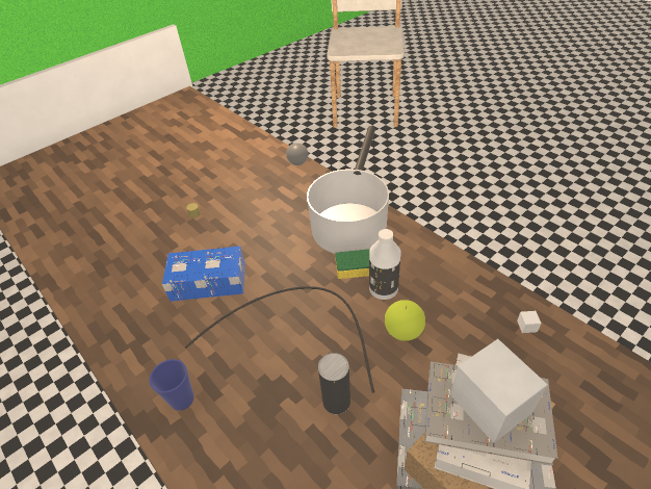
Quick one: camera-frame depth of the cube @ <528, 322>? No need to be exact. about 38 inches
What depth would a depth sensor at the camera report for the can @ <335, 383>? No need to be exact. about 32 inches
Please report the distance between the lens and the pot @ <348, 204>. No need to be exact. about 51 inches
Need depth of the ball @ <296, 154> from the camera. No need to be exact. about 55 inches
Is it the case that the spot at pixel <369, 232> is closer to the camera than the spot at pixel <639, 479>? no
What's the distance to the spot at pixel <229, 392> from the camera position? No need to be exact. about 37 inches
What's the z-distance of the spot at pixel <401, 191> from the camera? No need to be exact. about 100 inches
